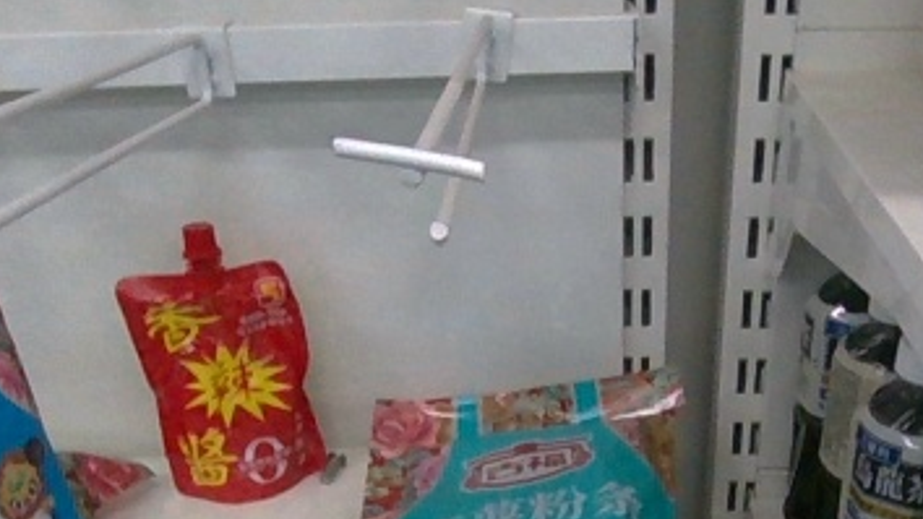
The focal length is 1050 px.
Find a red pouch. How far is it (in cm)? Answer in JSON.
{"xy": [220, 337], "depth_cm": 60.6}
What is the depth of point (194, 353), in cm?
60.6
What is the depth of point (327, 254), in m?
0.637
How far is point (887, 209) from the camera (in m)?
0.402
